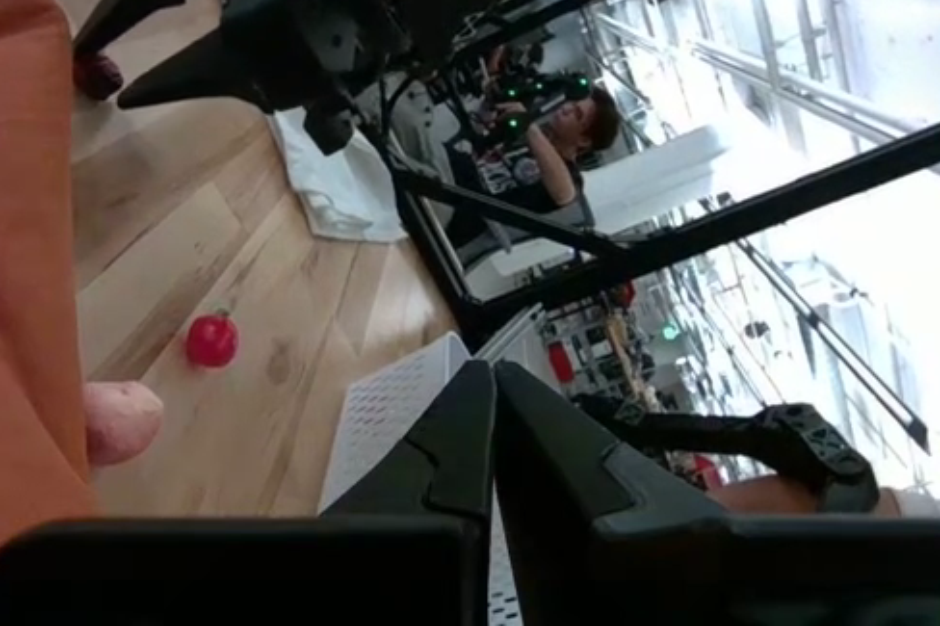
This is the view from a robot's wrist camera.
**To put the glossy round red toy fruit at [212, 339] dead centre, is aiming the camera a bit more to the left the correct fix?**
yes

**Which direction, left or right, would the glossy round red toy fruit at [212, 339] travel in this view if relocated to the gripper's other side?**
right

